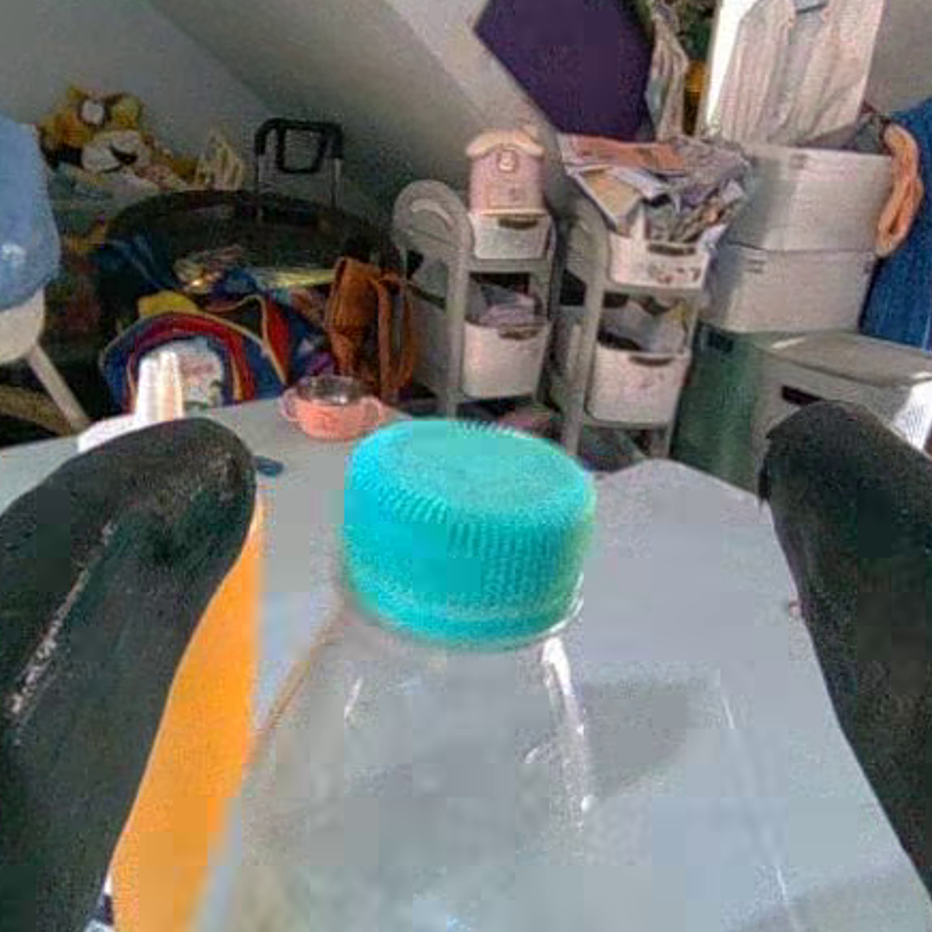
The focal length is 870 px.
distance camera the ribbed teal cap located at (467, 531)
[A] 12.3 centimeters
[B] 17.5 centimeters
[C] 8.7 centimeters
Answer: C
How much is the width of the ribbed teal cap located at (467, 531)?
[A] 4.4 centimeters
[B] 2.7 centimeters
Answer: B
